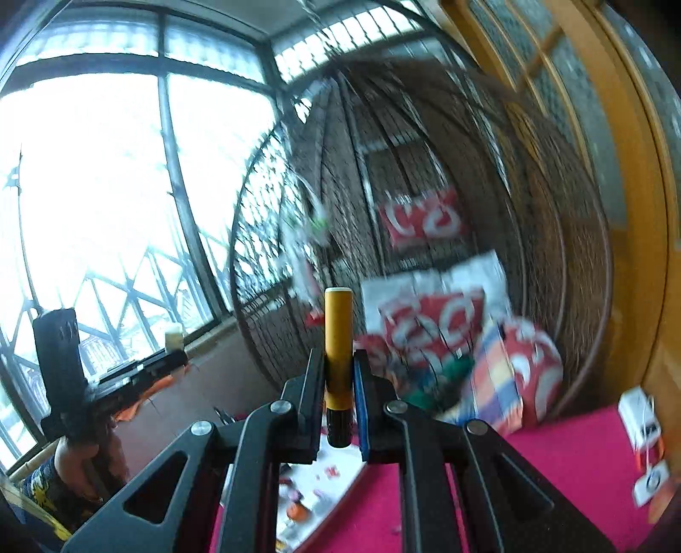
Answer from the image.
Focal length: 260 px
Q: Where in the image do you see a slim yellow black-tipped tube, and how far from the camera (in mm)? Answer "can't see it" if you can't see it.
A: column 339, row 361, 113 millimetres
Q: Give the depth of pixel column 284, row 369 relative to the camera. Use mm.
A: 771 millimetres
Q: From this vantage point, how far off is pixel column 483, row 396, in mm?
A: 545 millimetres
